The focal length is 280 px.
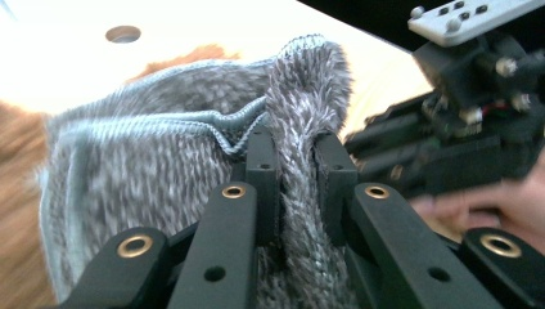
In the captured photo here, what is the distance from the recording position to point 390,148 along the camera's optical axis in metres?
0.172

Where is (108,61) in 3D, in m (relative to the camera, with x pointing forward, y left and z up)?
(0.334, 0.198, 0.113)

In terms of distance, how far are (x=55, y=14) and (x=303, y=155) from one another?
471 millimetres

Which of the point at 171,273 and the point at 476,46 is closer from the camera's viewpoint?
the point at 171,273

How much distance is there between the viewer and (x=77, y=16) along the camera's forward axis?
38.6cm

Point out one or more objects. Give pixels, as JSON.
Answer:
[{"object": "grey knitted cloth", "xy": [154, 160]}]

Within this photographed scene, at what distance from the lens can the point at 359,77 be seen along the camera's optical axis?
0.340 meters

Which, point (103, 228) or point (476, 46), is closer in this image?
point (103, 228)

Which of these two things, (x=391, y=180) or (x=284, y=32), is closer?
(x=391, y=180)

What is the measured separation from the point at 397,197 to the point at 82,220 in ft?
0.362

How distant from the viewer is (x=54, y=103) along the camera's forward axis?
0.944ft

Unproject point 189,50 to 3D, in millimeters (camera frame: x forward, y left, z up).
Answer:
(354, 106, 132)

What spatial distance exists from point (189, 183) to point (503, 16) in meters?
0.160

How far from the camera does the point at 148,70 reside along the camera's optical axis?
32.8cm

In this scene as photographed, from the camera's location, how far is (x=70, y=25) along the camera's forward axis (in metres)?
0.373

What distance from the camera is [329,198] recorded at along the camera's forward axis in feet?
0.273

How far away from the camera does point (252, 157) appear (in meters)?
0.088

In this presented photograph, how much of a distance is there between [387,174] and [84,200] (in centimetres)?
14.1
